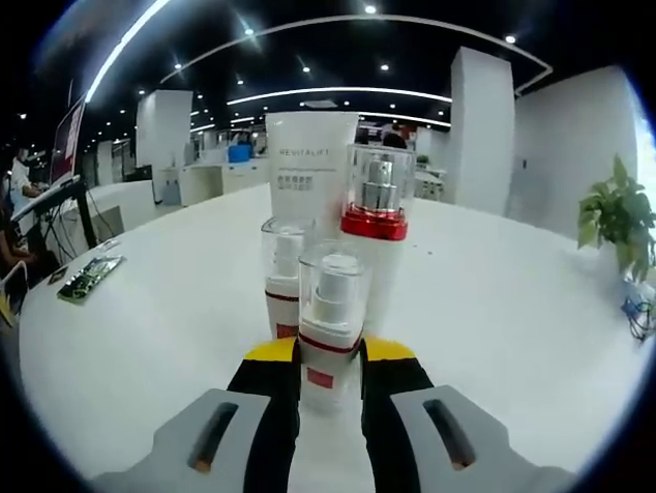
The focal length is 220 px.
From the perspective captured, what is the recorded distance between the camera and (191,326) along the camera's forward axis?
18.2 cm

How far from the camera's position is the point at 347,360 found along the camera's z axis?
0.094 metres

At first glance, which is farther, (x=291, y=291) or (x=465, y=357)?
(x=465, y=357)

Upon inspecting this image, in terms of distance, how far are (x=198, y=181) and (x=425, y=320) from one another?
3.871 meters

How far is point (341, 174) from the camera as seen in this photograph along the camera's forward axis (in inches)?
4.79

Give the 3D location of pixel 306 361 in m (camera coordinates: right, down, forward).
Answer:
(-0.011, 0.058, 0.098)

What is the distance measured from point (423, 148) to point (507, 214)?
3.057 meters

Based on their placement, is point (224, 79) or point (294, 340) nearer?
point (294, 340)

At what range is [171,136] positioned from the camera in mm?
3157

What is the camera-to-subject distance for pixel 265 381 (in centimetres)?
6.6

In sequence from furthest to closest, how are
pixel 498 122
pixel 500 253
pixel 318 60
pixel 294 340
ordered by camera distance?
1. pixel 318 60
2. pixel 498 122
3. pixel 500 253
4. pixel 294 340

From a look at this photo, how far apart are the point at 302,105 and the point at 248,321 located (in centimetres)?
589.8

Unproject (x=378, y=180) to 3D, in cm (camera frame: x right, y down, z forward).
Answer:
(2.6, -3.5, 11.0)

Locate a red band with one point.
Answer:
[375,225]

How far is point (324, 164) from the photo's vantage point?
12.0 centimetres

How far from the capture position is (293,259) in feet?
0.382

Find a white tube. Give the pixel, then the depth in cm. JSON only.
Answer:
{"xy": [311, 165], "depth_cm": 12.2}

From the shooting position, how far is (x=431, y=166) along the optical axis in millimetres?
4581

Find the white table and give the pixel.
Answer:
(151, 341)

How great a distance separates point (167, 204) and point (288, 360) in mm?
4641
